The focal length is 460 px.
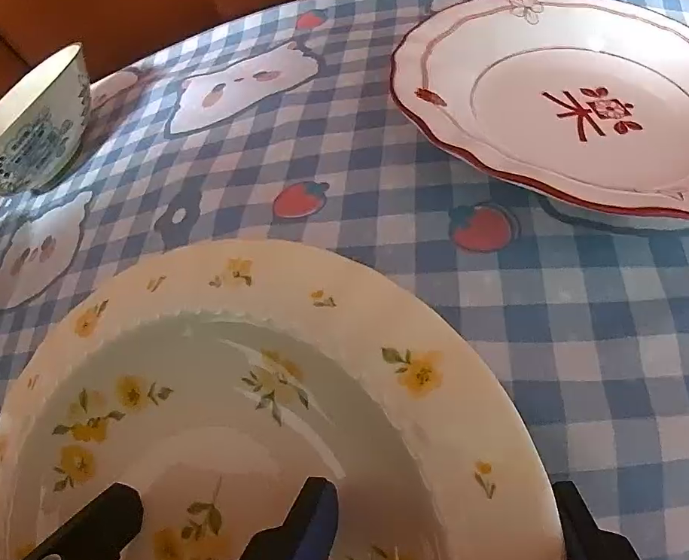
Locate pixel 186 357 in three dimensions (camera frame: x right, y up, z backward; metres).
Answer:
(-0.050, -0.022, -0.139)

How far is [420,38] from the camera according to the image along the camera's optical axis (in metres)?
0.196

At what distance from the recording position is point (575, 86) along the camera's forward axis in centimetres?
19.2

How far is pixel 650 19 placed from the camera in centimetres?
18.3

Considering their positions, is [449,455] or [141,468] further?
[141,468]

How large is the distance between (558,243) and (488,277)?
0.098 feet

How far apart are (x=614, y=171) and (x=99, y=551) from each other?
0.225 meters

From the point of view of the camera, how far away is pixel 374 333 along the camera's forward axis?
0.114 meters

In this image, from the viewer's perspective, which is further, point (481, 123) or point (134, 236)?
point (134, 236)

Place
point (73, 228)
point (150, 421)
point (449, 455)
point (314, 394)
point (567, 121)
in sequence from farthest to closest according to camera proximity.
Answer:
point (73, 228) > point (567, 121) > point (150, 421) > point (314, 394) > point (449, 455)

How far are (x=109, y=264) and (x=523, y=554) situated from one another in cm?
21.9

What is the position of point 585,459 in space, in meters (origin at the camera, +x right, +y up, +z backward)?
(0.069, -0.050, -0.113)

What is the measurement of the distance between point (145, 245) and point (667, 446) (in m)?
0.230

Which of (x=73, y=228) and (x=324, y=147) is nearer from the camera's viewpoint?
(x=324, y=147)

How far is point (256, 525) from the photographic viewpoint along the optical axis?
0.394ft

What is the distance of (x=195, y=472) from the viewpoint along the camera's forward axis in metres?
0.134

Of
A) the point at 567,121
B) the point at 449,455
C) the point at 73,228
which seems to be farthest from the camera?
the point at 73,228

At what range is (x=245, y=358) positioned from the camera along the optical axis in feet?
0.434

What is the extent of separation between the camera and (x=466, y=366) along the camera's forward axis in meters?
0.103

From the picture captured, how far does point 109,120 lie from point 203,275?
25.6 cm

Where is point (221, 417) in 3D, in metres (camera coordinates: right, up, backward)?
(-0.040, -0.041, -0.138)

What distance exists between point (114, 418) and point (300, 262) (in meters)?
0.085

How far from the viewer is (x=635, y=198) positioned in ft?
0.388
